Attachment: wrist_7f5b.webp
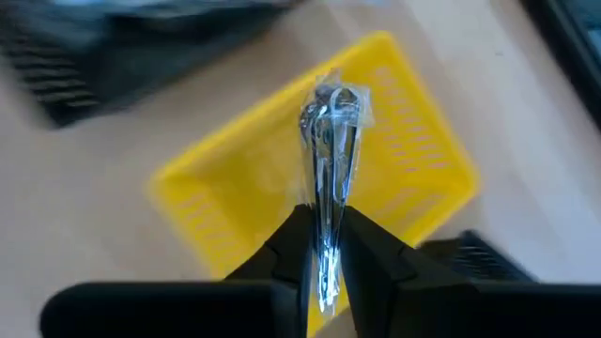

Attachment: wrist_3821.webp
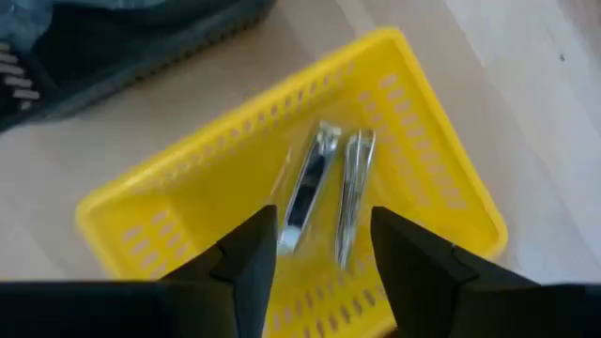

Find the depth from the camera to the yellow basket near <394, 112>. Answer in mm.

153

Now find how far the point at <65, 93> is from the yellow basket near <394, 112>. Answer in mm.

146

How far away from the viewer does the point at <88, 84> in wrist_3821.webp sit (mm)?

121

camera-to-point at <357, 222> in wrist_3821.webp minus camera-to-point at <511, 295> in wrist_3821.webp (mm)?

125

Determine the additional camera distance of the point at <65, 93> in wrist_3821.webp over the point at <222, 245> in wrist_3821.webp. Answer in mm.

48

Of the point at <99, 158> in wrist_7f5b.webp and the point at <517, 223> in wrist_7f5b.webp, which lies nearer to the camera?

point at <99, 158> in wrist_7f5b.webp

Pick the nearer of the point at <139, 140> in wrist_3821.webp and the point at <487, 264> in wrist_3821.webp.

point at <487, 264> in wrist_3821.webp

